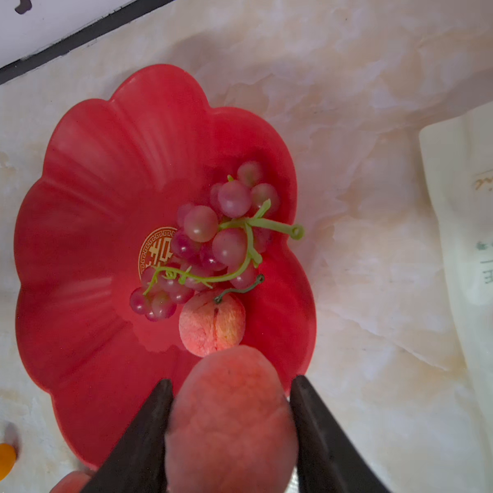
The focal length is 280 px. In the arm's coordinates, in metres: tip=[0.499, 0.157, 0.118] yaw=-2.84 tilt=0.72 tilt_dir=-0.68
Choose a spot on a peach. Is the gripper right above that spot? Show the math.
Peach: at (231, 432)
Spot straight below the gripper: (229, 392)
Offset right in the picture ~ 0.011 m
Offset up in the picture ~ 0.002 m
Picture right, in the arm's axes = (cos(yaw), sin(yaw)) = (cos(-2.84), sin(-2.84)) = (-0.955, -0.297)
Picture up, in the arm's axes = (-sin(yaw), cos(yaw)) = (0.297, -0.955)
Move = offset right * picture right + offset up * picture up = 0.011 * (-0.955, -0.297) + 0.002 * (0.297, -0.955) = (-0.010, -0.005) m
New position = tip + move = (0.499, 0.157) + (-0.010, -0.005) = (0.489, 0.152) m
Length of the move = sqrt((-0.010)**2 + (-0.005)**2) = 0.011 m
Lined up (within 0.02 m)? 0.011 < 0.02, so yes
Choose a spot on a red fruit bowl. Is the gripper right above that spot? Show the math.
Red fruit bowl: at (140, 151)
Spot straight below the gripper: (229, 392)
Offset right in the picture ~ -0.113 m
Offset up in the picture ~ 0.126 m
Picture right, in the arm's axes = (cos(yaw), sin(yaw)) = (cos(-2.84), sin(-2.84)) = (-0.955, -0.297)
Picture up, in the arm's axes = (-sin(yaw), cos(yaw)) = (0.297, -0.955)
Move = offset right * picture right + offset up * picture up = -0.113 * (-0.955, -0.297) + 0.126 * (0.297, -0.955) = (0.145, -0.087) m
New position = tip + move = (0.499, 0.157) + (0.145, -0.087) = (0.644, 0.070) m
Length of the move = sqrt(0.145**2 + (-0.087)**2) = 0.169 m
Lined up (within 0.02 m)? 0.169 >= 0.02, so no
